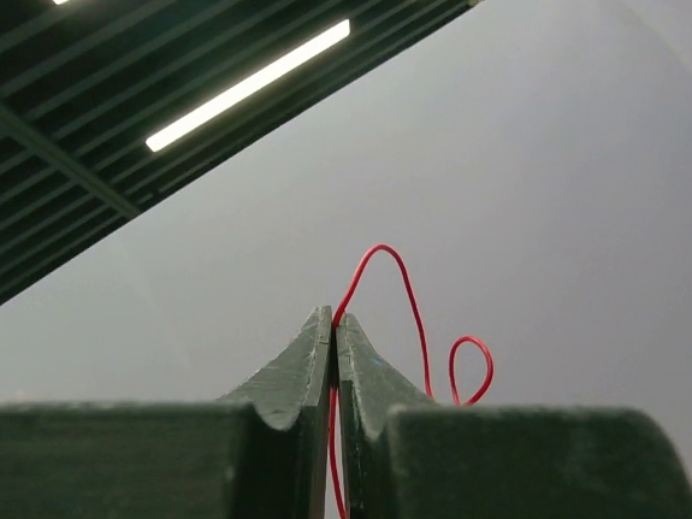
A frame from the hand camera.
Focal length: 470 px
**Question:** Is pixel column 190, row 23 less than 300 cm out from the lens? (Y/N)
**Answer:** Y

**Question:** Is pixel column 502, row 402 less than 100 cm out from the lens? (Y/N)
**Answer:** Y

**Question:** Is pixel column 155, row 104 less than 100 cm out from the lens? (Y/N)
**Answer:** N

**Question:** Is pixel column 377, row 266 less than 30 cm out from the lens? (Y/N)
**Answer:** N

